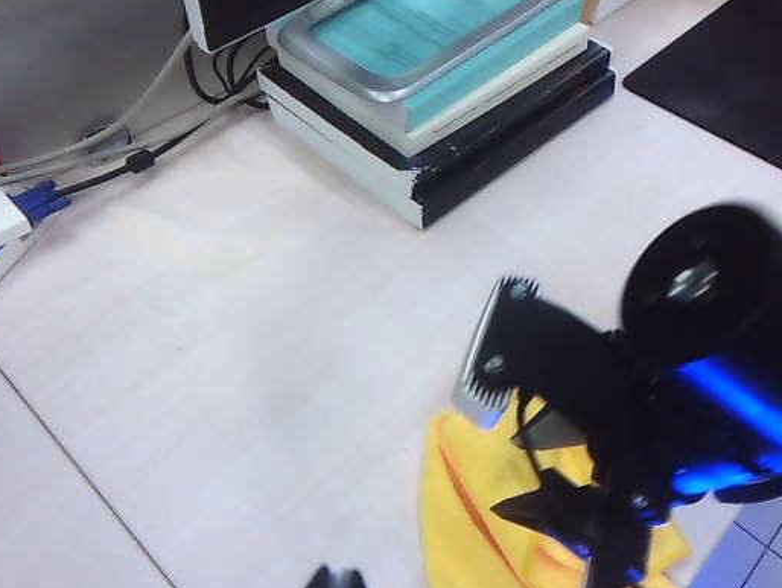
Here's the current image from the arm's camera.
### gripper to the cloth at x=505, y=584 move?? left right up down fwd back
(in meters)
Right 0.068 metres, down 0.275 metres, forward 0.223 metres

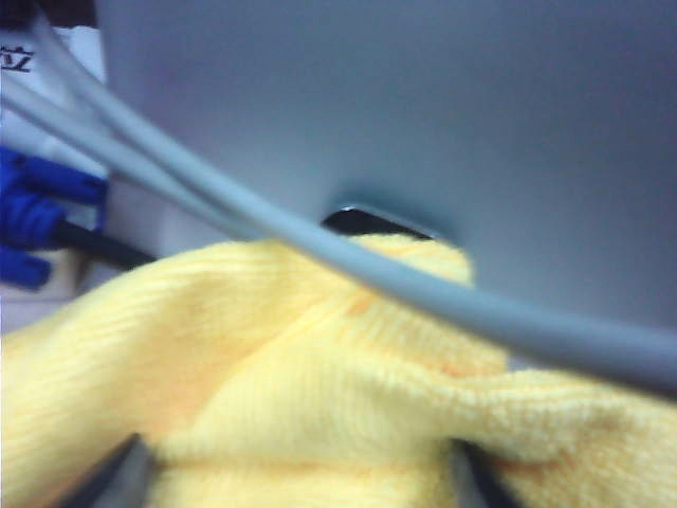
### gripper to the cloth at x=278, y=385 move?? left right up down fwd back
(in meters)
Left 0.004 metres, up 0.011 metres, forward 0.003 metres

